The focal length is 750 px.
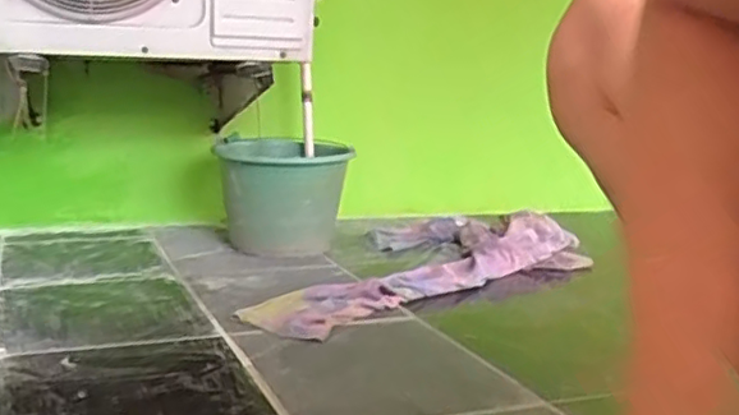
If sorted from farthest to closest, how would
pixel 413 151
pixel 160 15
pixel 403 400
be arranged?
pixel 413 151, pixel 160 15, pixel 403 400

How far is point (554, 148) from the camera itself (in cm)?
207.0

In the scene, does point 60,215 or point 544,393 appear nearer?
point 544,393

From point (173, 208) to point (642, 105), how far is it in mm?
1343

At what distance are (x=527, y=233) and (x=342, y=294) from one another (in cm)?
47.4

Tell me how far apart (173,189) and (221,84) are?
0.255m

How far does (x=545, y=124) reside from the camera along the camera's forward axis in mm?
2070

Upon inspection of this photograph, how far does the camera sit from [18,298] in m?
1.104

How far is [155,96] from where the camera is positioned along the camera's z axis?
149.7 cm

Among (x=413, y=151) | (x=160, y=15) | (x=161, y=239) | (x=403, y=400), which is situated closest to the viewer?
(x=403, y=400)

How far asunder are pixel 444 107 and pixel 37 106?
0.970m

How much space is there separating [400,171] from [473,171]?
0.228m

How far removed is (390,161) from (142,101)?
60.7 cm

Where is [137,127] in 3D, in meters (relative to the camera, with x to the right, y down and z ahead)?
(-0.481, -0.167, 1.510)

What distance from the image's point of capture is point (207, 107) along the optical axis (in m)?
1.590

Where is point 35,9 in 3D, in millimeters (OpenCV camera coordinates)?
(-519, -308, 1109)

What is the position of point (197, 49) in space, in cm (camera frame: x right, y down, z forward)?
(-28.7, -26.5, 122.5)

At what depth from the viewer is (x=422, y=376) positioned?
92.8 cm

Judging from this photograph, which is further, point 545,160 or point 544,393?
point 545,160

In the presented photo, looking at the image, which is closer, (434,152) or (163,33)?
(163,33)

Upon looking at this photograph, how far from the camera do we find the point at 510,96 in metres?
2.008

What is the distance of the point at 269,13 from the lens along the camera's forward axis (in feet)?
4.131

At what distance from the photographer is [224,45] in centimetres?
123.5
